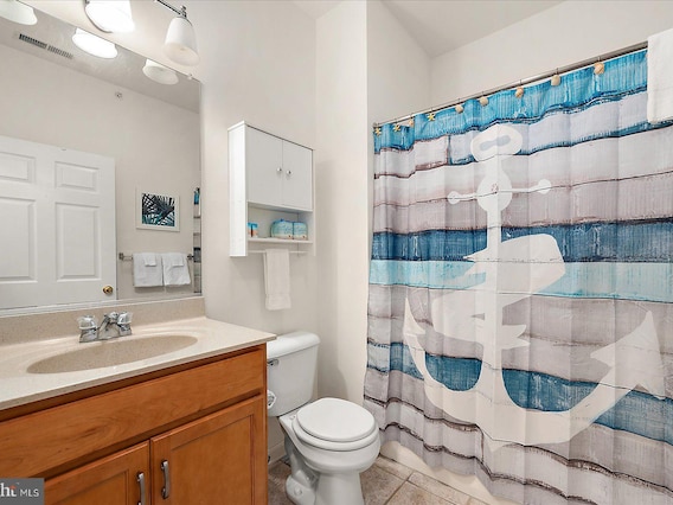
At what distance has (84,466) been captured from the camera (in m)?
0.76

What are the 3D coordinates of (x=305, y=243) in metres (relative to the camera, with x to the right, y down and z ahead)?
(-0.19, -0.05, 1.89)

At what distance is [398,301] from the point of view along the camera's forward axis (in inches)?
69.8

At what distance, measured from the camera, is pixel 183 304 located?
4.60 ft

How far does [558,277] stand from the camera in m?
1.29

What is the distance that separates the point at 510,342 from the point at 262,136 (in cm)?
153

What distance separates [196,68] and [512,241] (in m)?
1.67

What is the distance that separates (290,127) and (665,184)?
5.76 feet

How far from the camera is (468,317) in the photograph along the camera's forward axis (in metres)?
1.53

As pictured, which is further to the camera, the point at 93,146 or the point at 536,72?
the point at 536,72

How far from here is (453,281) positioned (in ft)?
5.16

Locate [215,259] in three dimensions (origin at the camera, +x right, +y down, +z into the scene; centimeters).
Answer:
(-59, 3, 154)

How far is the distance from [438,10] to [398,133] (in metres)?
0.89

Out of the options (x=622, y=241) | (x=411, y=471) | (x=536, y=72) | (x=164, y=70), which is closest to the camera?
(x=622, y=241)

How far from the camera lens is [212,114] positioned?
1541 mm

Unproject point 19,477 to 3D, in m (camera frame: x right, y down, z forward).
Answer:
(-0.67, 0.48, 0.68)

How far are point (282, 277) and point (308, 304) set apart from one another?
0.37 metres

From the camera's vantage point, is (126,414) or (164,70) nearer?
(126,414)

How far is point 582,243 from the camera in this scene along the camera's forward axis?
125 cm

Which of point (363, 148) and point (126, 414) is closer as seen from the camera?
point (126, 414)

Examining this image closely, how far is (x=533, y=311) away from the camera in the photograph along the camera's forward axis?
134 cm

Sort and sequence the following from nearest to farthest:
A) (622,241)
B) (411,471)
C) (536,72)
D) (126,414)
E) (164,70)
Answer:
(126,414), (622,241), (164,70), (411,471), (536,72)

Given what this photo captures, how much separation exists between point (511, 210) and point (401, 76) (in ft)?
4.11
